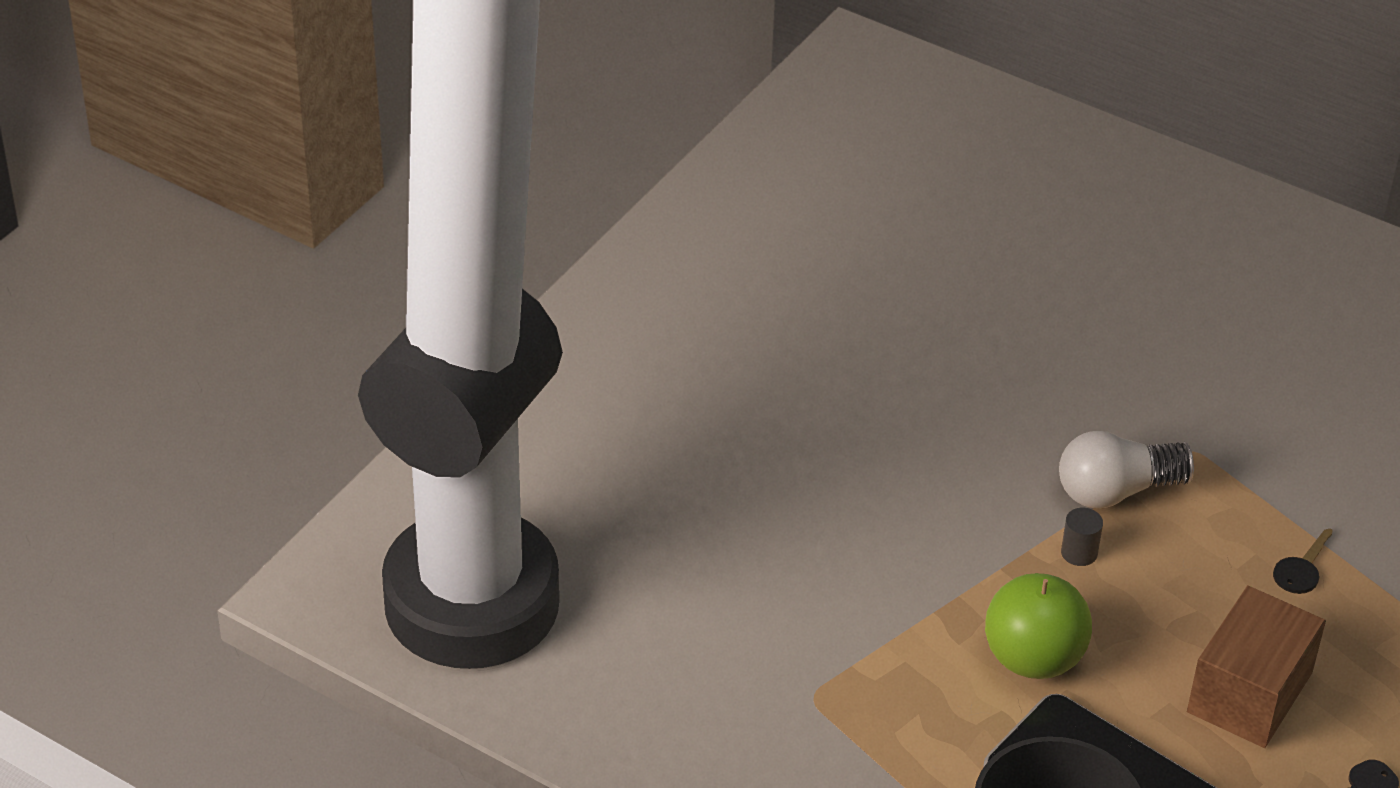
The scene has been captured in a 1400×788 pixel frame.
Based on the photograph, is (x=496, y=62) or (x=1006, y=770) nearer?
(x=496, y=62)

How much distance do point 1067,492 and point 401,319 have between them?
54.55 inches

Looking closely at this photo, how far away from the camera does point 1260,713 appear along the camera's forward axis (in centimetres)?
159.5

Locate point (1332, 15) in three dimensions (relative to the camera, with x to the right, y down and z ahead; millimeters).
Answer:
(586, -350, 2697)

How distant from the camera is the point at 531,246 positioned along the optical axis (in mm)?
3091

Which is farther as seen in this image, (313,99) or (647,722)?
(313,99)

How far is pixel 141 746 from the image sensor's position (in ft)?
8.509

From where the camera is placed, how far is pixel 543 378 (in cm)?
155.0

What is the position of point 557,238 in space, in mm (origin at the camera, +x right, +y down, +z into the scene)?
(-152, -166, 3101)

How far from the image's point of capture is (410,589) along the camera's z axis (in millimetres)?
1635

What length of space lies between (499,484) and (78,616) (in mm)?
1232

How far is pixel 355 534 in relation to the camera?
67.41 inches

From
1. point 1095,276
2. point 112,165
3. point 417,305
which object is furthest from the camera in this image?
point 112,165

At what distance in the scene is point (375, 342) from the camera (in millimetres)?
2978

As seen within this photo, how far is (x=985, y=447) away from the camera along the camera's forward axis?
177.6 centimetres

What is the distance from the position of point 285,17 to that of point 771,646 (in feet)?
4.567

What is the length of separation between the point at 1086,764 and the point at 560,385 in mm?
465
